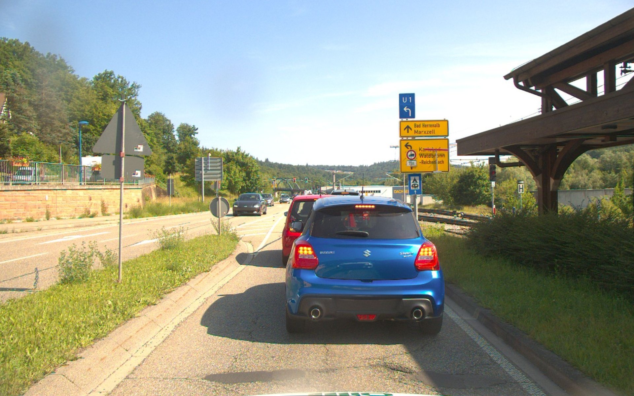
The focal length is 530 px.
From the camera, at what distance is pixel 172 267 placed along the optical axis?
9046 millimetres

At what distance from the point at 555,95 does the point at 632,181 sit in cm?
6008

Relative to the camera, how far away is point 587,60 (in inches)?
445

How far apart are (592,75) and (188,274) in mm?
10871

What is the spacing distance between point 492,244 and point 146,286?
7.18 meters

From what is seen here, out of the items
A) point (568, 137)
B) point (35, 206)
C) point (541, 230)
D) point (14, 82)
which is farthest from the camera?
point (14, 82)

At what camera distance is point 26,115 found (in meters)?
71.4

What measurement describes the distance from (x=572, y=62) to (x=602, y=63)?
8.09 feet

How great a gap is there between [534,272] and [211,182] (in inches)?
2336

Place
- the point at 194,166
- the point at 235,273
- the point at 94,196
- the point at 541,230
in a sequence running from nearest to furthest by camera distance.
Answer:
the point at 541,230
the point at 235,273
the point at 94,196
the point at 194,166

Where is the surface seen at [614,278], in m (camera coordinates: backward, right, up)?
(-7.32, 4.02, -1.10)

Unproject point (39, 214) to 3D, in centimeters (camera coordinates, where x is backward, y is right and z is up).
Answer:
(-2421, -1284, -87)

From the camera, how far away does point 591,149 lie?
13.5 m

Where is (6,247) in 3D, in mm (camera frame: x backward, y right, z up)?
(-14617, -8654, -1372)

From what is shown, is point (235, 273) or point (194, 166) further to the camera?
point (194, 166)

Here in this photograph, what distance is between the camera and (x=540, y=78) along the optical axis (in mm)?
13102

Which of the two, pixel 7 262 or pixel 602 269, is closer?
pixel 602 269

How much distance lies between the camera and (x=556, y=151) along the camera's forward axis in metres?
13.1

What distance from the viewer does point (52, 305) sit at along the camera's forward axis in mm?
6241

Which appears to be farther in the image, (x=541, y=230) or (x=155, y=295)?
(x=541, y=230)

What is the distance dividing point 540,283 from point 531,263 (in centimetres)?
239

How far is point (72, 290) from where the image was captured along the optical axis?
7126 mm

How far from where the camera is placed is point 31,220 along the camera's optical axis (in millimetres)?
23502
